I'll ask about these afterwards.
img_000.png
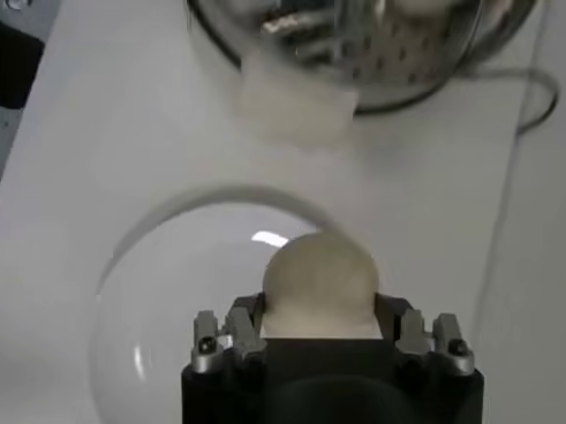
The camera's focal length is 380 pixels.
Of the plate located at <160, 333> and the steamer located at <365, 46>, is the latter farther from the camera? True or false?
False
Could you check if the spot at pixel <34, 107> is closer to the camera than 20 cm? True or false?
False
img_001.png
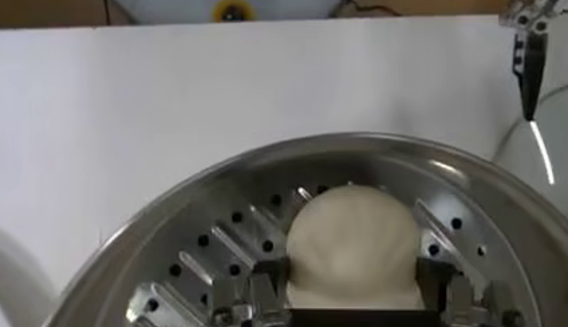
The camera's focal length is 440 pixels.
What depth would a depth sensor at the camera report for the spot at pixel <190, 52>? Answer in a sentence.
The camera is 40.1 cm from the spot at pixel <190, 52>.
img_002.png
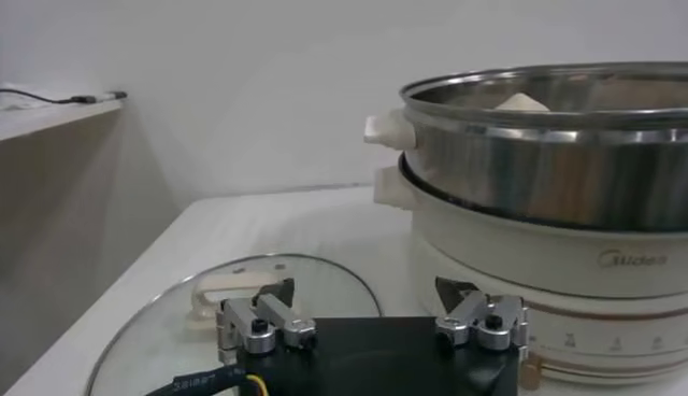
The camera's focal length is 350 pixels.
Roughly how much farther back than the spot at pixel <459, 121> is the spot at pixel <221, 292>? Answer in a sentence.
The spot at pixel <221, 292> is 10.0 cm farther back.
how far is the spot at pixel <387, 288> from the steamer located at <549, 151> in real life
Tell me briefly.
25.7 cm
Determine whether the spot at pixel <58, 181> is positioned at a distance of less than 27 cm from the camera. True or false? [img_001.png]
False
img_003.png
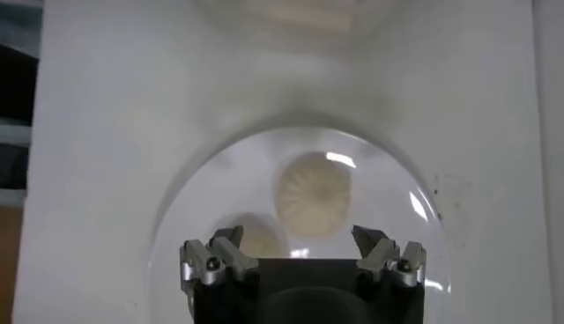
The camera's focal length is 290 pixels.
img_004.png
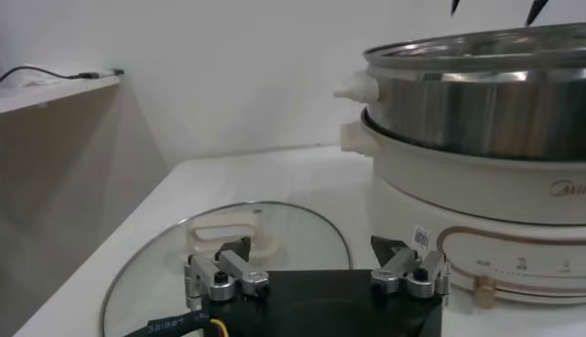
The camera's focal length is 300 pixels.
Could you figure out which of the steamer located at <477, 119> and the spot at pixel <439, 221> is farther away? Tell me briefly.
Farther: the spot at pixel <439, 221>
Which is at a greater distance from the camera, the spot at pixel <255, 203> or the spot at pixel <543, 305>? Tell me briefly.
The spot at pixel <255, 203>.
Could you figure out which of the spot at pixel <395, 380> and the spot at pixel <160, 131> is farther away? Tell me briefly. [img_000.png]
The spot at pixel <160, 131>, by depth.
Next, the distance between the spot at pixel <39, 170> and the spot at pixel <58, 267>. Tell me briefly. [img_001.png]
Straight line: 8.3 cm.
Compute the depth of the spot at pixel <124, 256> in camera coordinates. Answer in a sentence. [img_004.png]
It's roughly 40.6 cm from the lens.
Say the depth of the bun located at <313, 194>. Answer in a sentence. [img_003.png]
The bun located at <313, 194> sits about 29.9 cm away.
